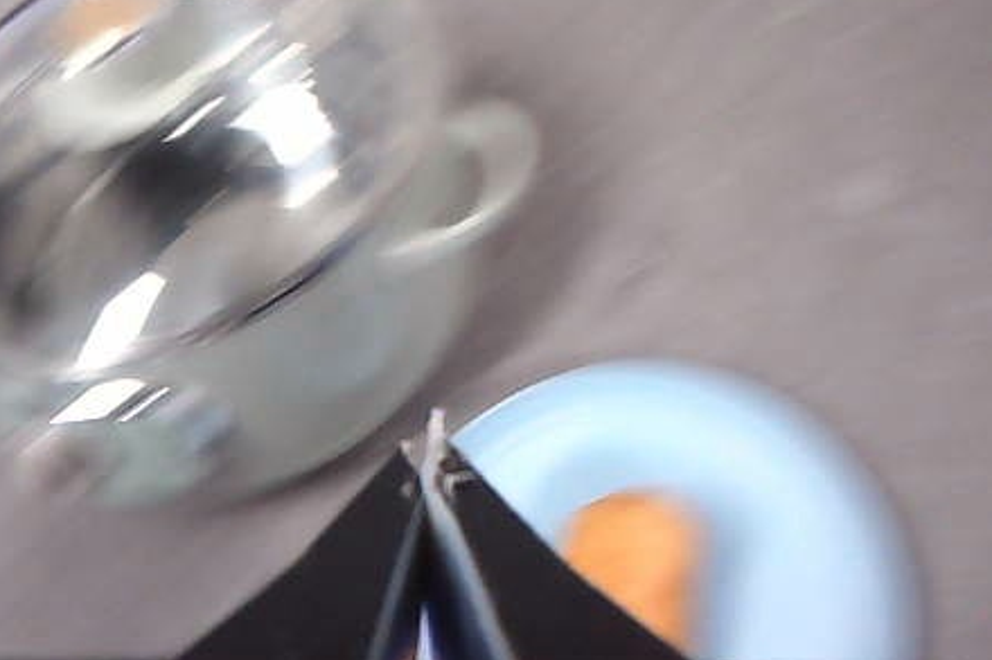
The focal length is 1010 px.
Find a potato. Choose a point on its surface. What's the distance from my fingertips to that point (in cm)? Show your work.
Where the fingertips would meet: at (427, 470), depth ≈ 13.4 cm
Potato: at (636, 559), depth ≈ 36.7 cm
Ahead = object depth − fingertip depth = 36.7 − 13.4 = 23.3 cm
Right of the fingertips ≈ 7.5 cm
Down from the fingertips ≈ 7.7 cm
Straight-line distance = √(ahead² + right² + down²) = √(23.3² + 7.5² + 7.7²) = 25.7 cm
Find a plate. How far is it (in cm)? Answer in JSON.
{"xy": [815, 525], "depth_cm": 41.3}
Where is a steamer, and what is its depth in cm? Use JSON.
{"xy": [199, 210], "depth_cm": 55.7}
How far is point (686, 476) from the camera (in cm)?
43.7
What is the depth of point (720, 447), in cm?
43.8
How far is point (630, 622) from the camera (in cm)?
8.8
